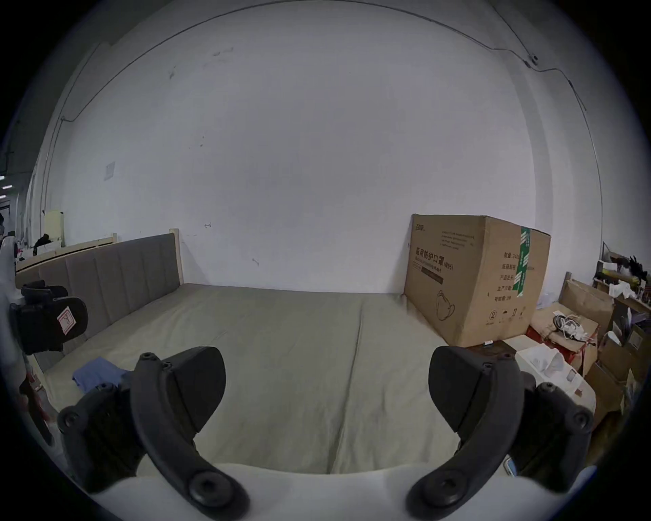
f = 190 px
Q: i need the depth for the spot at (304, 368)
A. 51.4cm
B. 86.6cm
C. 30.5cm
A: A
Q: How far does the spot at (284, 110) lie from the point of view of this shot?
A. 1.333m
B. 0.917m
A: B
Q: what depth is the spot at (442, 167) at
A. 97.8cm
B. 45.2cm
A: A
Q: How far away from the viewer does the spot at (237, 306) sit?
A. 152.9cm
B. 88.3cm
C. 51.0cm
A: B
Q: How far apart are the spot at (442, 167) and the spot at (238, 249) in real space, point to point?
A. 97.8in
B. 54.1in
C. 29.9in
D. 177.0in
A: B
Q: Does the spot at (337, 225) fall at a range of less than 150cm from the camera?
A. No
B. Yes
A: B
